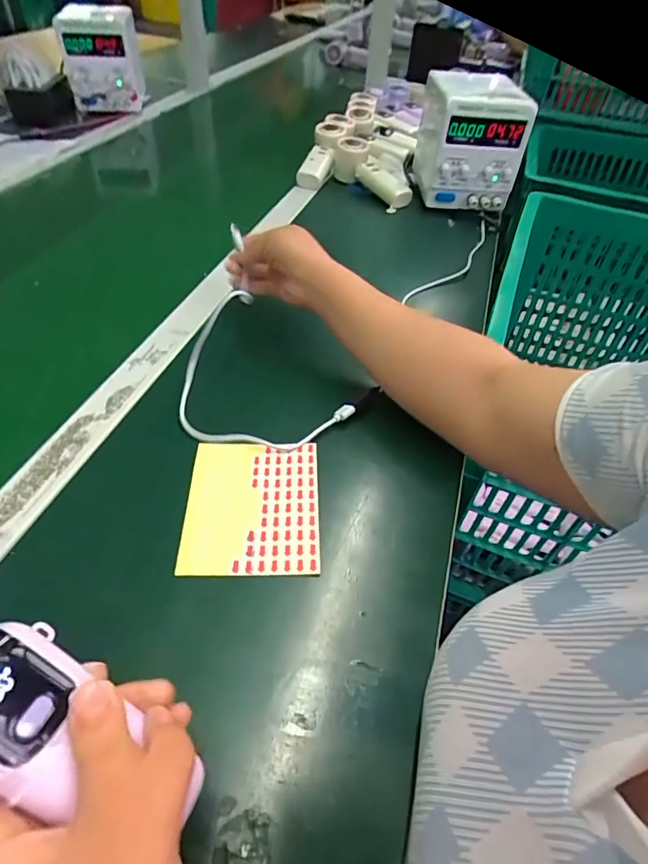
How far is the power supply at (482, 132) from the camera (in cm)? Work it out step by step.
Opposite edges: (473, 72), (473, 211)
Actual size ≈ 22.7 cm
Size in the image = 211 − 72 = 139 px
Focal length ≈ 480 px
Distance = focal length × actual size / size in the image = 480 × 22.7 / 139 = 78.4 cm
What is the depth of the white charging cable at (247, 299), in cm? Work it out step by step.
Opposite edges: (231, 224), (355, 413)
Actual size ≈ 20.8 cm
Size in the image = √((355 − 231)² + (413 − 224)²) = 226 px
Distance = focal length × actual size / size in the image = 480 × 20.8 / 226 = 44.2 cm
